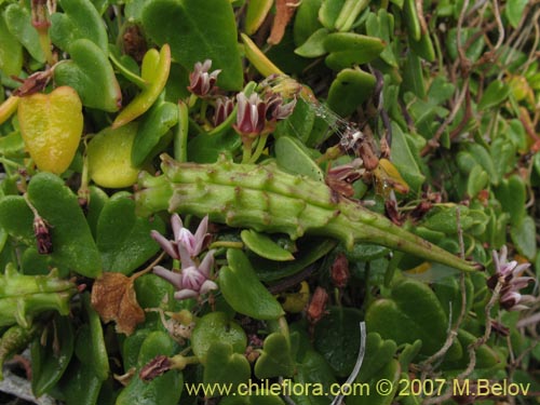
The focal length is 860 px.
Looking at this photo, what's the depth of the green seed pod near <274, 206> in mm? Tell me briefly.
It's about 140 millimeters away.

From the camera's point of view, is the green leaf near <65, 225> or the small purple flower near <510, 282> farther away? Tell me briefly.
I'd go with the small purple flower.

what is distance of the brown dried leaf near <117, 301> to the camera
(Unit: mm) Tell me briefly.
It's about 145 millimeters away.

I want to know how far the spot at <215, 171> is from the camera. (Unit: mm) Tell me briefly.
141 millimeters, roughly.

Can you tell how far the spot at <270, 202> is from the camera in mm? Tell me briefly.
The camera is 140 millimeters from the spot at <270, 202>.

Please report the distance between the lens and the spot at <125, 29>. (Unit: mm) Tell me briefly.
161 millimeters from the camera.

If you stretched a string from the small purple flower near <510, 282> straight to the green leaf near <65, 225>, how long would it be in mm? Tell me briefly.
Roughly 84 millimeters in a straight line.

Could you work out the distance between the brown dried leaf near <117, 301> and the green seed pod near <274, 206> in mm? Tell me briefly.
Looks like 31 millimeters.

